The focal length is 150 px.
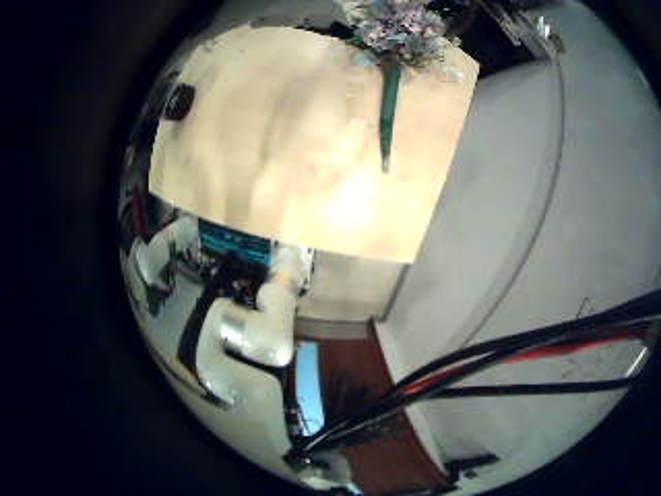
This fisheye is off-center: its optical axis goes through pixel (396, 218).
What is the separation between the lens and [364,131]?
34.5 cm

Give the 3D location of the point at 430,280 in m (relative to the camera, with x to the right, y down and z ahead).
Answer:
(0.247, 0.447, 1.065)

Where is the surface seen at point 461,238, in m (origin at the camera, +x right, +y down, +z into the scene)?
(0.395, 0.123, 0.893)

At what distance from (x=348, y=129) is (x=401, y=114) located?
144 mm

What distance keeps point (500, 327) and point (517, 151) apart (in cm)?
85.1

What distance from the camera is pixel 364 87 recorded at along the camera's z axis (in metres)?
0.307

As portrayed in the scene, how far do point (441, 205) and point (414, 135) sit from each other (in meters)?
0.796

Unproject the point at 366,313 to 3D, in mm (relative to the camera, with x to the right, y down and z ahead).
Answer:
(-320, 1013, 1483)

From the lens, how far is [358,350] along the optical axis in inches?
46.38

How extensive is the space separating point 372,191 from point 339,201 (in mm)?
89

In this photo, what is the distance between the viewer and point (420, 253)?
49.39 inches

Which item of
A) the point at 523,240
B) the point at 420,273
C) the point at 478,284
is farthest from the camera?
the point at 420,273

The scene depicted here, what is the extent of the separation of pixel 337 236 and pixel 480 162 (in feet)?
2.925

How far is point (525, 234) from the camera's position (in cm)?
55.0

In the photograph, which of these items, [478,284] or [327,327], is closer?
[478,284]

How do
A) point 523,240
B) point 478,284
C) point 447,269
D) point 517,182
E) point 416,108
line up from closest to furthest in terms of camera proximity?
point 416,108 < point 523,240 < point 517,182 < point 478,284 < point 447,269

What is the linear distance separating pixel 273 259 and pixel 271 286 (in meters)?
0.170

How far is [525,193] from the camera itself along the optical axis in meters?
0.576

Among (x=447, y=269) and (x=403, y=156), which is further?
(x=447, y=269)

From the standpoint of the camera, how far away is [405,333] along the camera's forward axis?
3.734 ft

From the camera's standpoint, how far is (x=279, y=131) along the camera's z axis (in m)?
0.278

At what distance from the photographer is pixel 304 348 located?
0.975 metres

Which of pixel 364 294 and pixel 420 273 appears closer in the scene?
pixel 420 273
